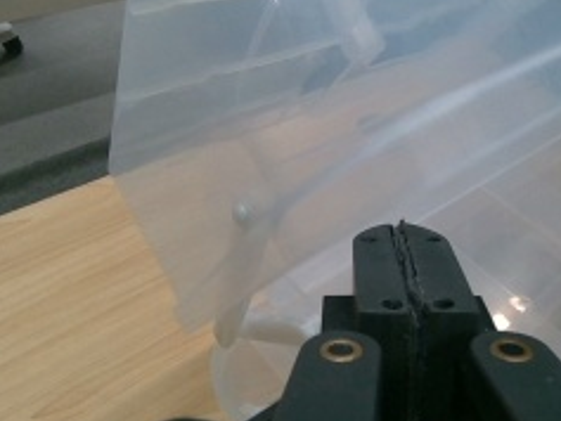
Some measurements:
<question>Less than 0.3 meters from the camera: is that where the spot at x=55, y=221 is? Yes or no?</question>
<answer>no</answer>
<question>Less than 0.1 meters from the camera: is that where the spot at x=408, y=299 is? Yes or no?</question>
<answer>yes</answer>
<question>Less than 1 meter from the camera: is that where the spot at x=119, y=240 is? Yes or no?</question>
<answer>yes</answer>
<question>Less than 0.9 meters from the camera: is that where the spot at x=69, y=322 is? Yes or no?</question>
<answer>yes</answer>
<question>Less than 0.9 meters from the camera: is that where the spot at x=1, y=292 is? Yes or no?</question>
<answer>yes</answer>
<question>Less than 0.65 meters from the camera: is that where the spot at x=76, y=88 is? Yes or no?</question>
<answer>no</answer>
